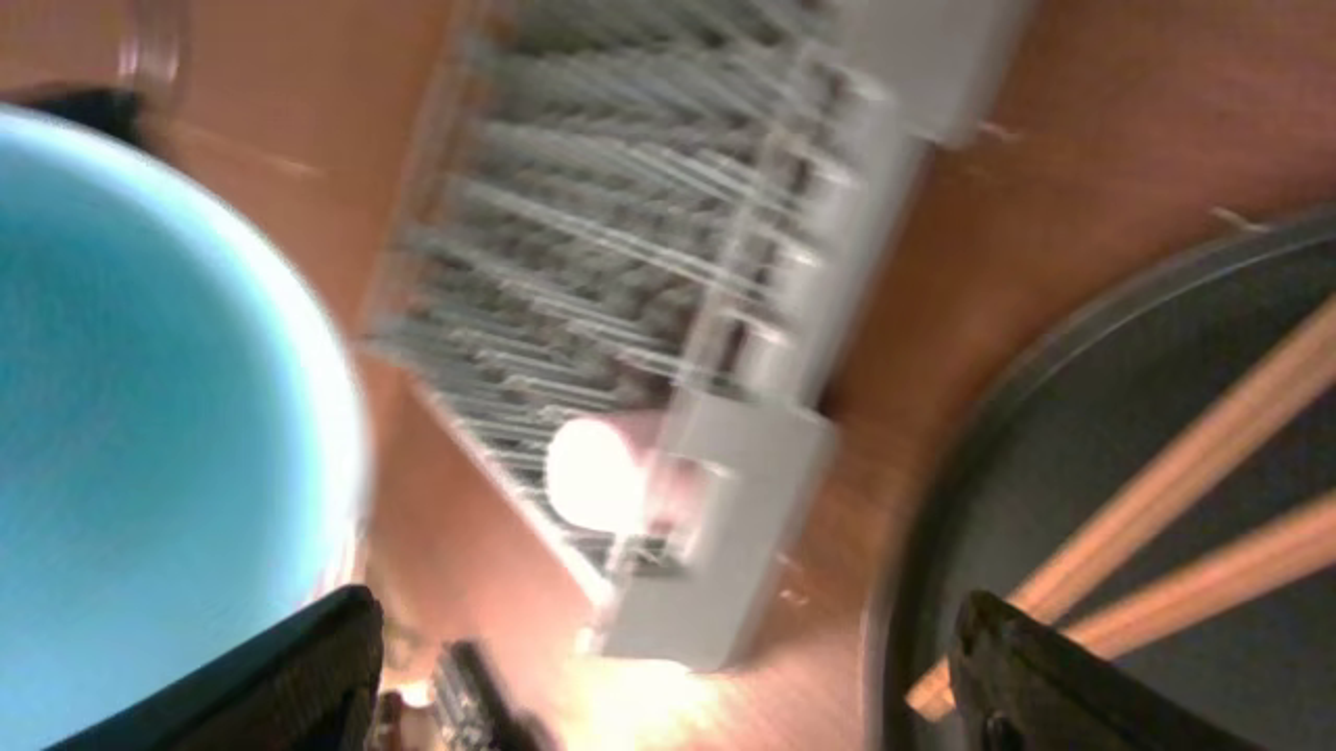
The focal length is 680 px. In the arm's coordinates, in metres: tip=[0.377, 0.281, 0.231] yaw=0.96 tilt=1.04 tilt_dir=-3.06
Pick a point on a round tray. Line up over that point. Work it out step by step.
Round tray: pixel (1134, 366)
Where the gripper would land: (1133, 603)
Offset right in the image ≈ 0.015 m
Offset up in the image ≈ 0.089 m
Image right, in the arm's axes = (cos(yaw), sin(yaw)) = (cos(0.96), sin(0.96)) = (0.574, 0.819)
Image up, in the arm's axes = (-sin(yaw), cos(yaw)) = (-0.819, 0.574)
Move = offset right × image right + offset up × image up = 0.015 × (0.574, 0.819) + 0.089 × (-0.819, 0.574) = (-0.064, 0.063) m
Target = tip + move = (0.377, 0.281) + (-0.064, 0.063) = (0.313, 0.344) m
Length of the move = √((-0.064)² + 0.063²) = 0.090 m
Lined up to begin with (within 0.02 m)? 0.090 ≥ 0.02, so no
